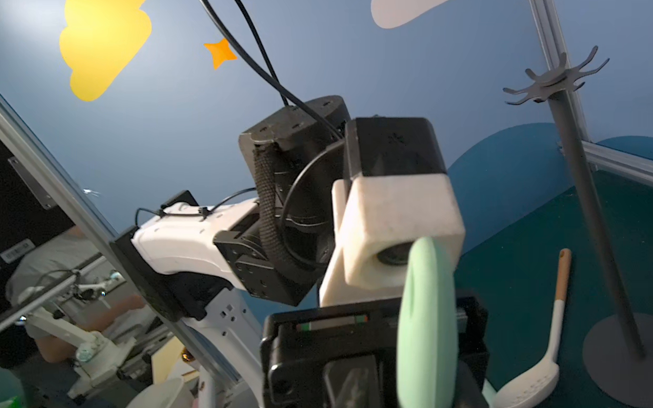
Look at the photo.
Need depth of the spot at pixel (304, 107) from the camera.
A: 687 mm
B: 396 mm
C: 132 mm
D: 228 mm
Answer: D
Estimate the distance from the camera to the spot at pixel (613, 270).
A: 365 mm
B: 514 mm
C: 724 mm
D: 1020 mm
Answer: A
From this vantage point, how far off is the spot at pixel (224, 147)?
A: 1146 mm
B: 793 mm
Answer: B
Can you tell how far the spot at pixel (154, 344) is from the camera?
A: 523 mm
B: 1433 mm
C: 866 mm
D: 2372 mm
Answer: B
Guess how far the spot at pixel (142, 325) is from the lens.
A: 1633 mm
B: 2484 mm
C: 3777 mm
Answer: A
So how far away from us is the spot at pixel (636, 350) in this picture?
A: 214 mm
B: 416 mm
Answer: B
